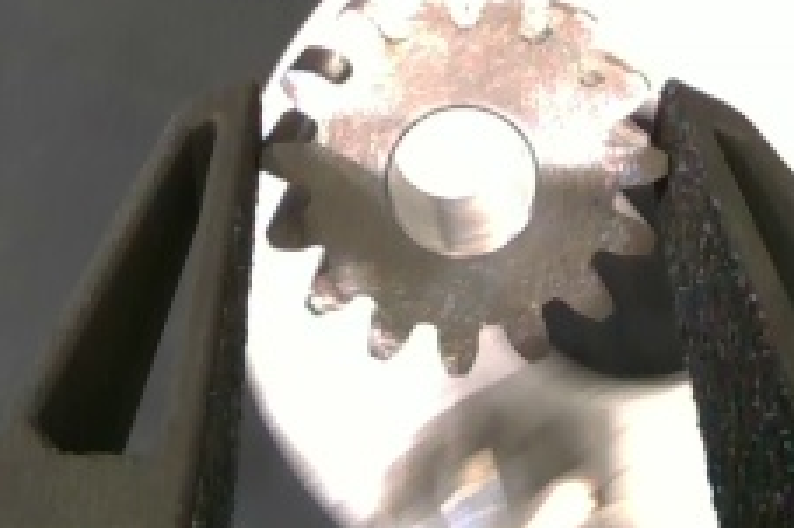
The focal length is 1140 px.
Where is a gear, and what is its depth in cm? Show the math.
Pixel: (459, 190)
Edge pixels: (289, 183), (663, 165)
Span in the image = √((663 − 289)² + (183 − 165)²) = 374 px
True span ≈ 3.8 cm
Distance = focal length × true span ÷ span in the image = 1140 × 3.8 ÷ 374 = 11.6 cm
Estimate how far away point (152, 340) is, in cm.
9.5
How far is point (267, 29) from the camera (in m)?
0.208
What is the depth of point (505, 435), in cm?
20.1
